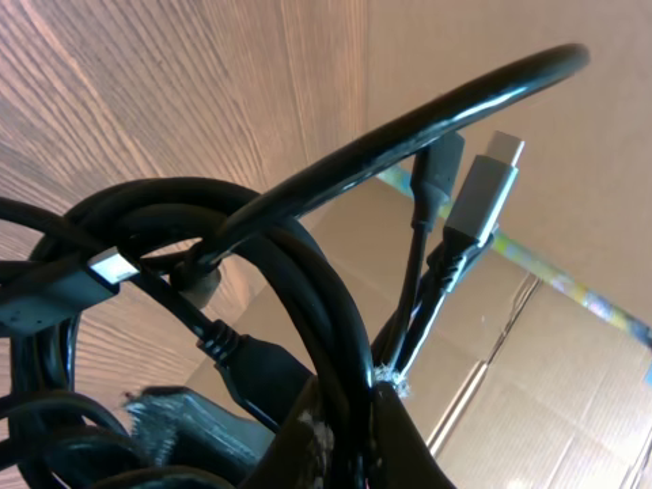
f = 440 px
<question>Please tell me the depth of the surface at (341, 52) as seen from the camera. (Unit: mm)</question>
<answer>About 632 mm.</answer>
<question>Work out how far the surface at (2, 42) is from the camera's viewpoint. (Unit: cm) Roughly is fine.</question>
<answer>Estimated at 29 cm.</answer>
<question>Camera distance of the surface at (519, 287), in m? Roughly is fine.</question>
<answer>0.85 m, roughly.</answer>
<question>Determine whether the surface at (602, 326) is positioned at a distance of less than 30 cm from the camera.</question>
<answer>no</answer>
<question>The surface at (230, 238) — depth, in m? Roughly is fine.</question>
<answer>Roughly 0.09 m.</answer>
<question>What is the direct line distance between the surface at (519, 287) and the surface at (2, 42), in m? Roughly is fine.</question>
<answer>Close to 0.84 m.</answer>
